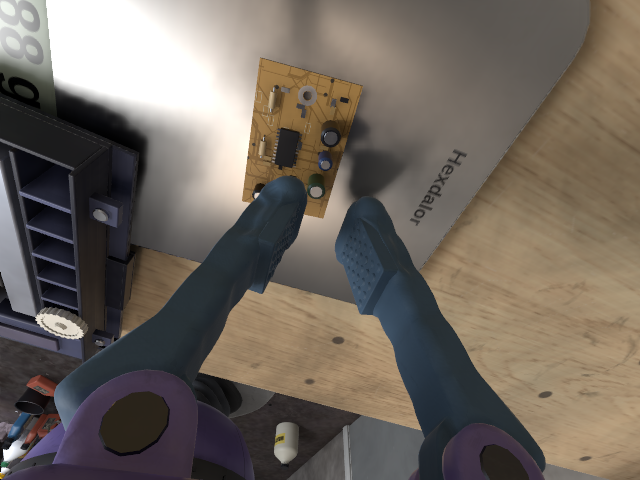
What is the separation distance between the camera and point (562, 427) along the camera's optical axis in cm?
32.7

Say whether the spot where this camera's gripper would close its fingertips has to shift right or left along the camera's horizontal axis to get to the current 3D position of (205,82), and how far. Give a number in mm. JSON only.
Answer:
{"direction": "left", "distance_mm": 45}

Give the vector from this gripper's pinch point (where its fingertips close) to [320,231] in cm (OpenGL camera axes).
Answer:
(-0.1, -0.5, -3.3)

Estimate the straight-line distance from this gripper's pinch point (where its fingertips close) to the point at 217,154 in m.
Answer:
0.06

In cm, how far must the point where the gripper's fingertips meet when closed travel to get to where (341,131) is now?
3.7

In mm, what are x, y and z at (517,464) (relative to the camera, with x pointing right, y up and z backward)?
(37, -42, -61)

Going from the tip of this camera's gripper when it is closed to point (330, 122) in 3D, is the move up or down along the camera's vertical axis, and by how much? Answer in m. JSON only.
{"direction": "up", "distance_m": 0.038}

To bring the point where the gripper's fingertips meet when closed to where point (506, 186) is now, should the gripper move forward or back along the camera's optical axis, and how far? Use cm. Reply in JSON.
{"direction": "forward", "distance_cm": 3.8}

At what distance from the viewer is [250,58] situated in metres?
0.12

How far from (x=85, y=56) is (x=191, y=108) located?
0.131ft

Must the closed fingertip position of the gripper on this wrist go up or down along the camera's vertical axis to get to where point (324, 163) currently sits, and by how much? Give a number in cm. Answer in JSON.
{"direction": "up", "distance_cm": 2.2}

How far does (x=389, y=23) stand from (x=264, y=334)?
206 millimetres

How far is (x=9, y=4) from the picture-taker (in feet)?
0.37

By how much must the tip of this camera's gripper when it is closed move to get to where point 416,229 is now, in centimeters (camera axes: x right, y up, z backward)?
(4.8, -0.4, -3.2)

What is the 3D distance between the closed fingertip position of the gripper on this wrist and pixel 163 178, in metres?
0.08

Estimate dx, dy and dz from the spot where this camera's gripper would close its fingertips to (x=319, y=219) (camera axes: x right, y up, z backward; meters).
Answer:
(-0.001, 0.001, -0.029)

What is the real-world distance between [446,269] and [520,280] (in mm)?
50

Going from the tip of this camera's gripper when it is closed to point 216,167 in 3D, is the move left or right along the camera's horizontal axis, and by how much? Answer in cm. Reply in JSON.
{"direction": "left", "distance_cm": 4.8}

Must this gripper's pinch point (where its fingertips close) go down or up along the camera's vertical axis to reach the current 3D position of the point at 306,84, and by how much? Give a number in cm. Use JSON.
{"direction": "up", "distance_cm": 5.1}

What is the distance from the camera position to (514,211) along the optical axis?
0.18 metres
